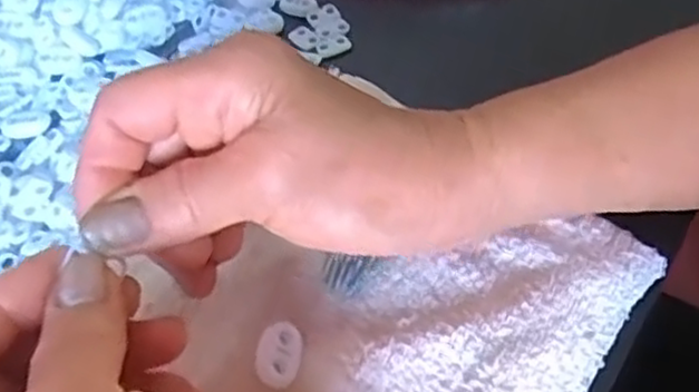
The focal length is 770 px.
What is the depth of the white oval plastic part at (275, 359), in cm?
26.9
